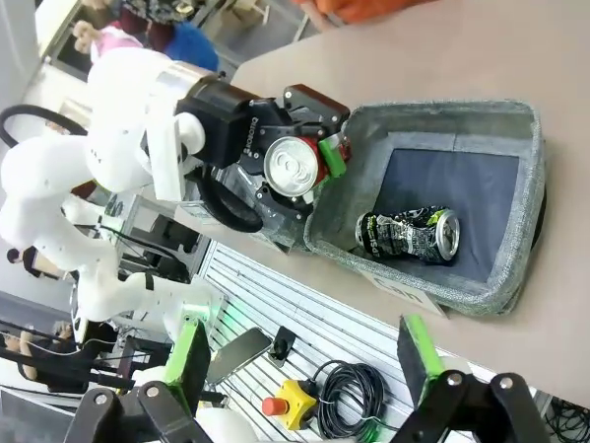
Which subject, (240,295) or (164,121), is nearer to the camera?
(164,121)

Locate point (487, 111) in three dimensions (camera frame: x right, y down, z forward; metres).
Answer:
(0.222, -0.128, 0.362)

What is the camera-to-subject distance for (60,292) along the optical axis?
4627mm

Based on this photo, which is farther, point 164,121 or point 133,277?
point 133,277

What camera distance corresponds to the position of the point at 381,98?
23.96 inches

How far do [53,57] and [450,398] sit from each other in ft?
19.79

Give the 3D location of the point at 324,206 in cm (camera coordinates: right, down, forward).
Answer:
(4.3, -2.1, 51.5)

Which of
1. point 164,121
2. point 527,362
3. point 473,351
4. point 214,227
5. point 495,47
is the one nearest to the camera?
point 164,121

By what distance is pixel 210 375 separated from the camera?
26.47 inches

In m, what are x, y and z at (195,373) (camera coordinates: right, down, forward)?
(-0.037, 0.056, 0.121)

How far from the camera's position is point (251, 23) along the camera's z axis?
3.69 m

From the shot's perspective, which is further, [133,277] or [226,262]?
[226,262]

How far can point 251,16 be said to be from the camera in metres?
3.55

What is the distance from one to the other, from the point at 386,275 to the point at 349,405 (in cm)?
33.7

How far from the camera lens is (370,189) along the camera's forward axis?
1.747ft

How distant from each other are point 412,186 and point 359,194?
87 mm

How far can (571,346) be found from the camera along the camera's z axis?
0.27m

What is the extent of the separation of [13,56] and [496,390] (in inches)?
195.54

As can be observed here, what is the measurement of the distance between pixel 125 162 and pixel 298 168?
0.20 meters

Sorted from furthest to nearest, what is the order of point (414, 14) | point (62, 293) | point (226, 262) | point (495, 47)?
point (62, 293) > point (226, 262) > point (414, 14) > point (495, 47)

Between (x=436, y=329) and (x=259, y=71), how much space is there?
3.058 ft

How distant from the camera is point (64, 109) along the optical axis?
4.65 m

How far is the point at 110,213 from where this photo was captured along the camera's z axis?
8.161 feet
